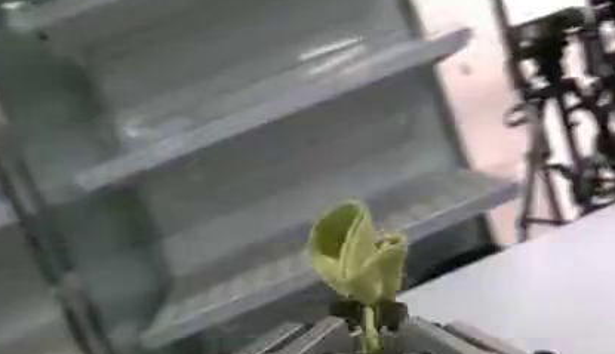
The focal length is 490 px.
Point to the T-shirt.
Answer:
(359, 255)

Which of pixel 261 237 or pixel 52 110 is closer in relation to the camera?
pixel 52 110

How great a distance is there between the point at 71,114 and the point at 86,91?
0.503 ft

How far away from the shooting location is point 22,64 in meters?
1.059

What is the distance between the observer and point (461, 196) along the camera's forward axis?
1.143m

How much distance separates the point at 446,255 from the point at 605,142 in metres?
0.537

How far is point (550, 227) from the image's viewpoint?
144.3 cm

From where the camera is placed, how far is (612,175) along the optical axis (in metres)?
1.159

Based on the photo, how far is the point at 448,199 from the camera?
115.7cm

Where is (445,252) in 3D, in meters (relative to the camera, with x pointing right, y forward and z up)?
(0.416, 1.442, -0.228)

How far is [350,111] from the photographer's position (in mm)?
1403

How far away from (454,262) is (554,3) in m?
1.002

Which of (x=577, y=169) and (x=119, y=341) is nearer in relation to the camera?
(x=119, y=341)

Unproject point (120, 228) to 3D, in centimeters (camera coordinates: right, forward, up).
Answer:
(-46.5, 125.1, -13.1)

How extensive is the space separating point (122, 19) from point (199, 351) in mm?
900

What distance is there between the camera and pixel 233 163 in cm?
139.4

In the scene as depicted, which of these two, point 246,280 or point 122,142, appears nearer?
point 246,280

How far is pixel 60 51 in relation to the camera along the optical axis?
1.250 meters
